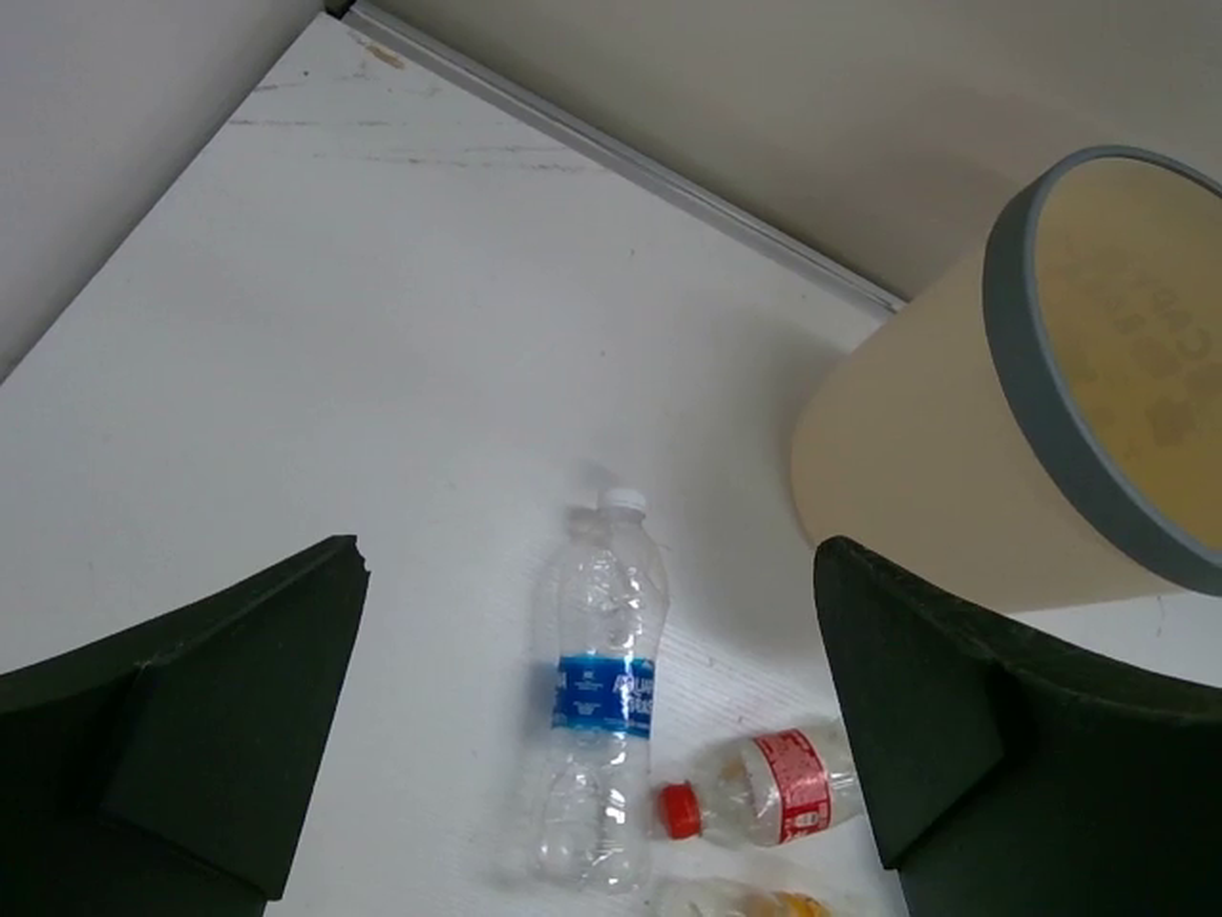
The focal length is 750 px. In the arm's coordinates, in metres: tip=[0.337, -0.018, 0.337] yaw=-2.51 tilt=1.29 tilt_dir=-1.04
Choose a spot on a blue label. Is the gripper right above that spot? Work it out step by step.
Blue label: at (604, 696)
Where the gripper would land: (430, 693)
Gap right in the image ~ 0.089 m
Gap up in the image ~ -0.004 m
Image right, in the arm's axes = (cos(yaw), sin(yaw)) = (cos(-2.51), sin(-2.51)) = (-0.807, -0.590)
Image up, in the arm's axes = (-sin(yaw), cos(yaw)) = (0.590, -0.807)
Move = gap right * image right + gap up * image up = 0.089 * (-0.807, -0.590) + (-0.004) * (0.590, -0.807) = (-0.074, -0.049) m
Target = tip + move = (0.337, -0.018) + (-0.074, -0.049) = (0.263, -0.067) m
Length of the move = sqrt((-0.074)**2 + (-0.049)**2) = 0.089 m
Lined up (within 0.02 m)? 0.089 >= 0.02, so no
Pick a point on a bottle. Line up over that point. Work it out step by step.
Bottle: at (613, 593)
Where the gripper would land: (430, 693)
Gap right in the image ~ 0.101 m
Gap up in the image ~ 0.057 m
Image right, in the arm's axes = (cos(yaw), sin(yaw)) = (cos(-2.51), sin(-2.51)) = (-0.807, -0.590)
Image up, in the arm's axes = (-sin(yaw), cos(yaw)) = (0.590, -0.807)
Move = gap right * image right + gap up * image up = 0.101 * (-0.807, -0.590) + 0.057 * (0.590, -0.807) = (-0.048, -0.106) m
Target = tip + move = (0.337, -0.018) + (-0.048, -0.106) = (0.289, -0.124) m
Length of the move = sqrt((-0.048)**2 + (-0.106)**2) = 0.116 m
Lined up already (within 0.02 m)? 0.116 >= 0.02, so no
